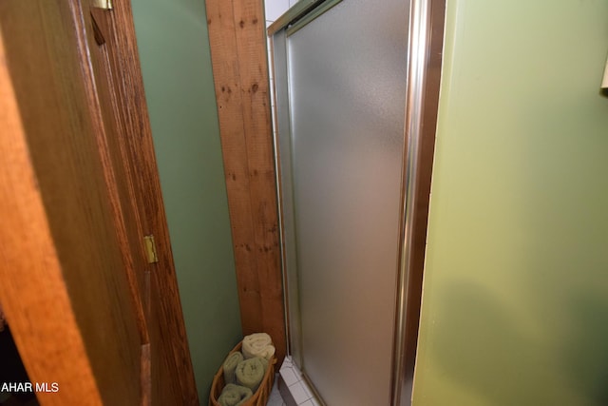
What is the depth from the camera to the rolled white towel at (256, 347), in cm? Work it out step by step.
Edge pixels: (241, 346), (274, 346)
Physical span across the view ≈ 18.5 cm
Span in the image = 274 - 241 = 33 px
Focal length ≈ 260 px
Depth = focal length * physical span / span in the image = 260 * 18.5 / 33 = 145.8 cm
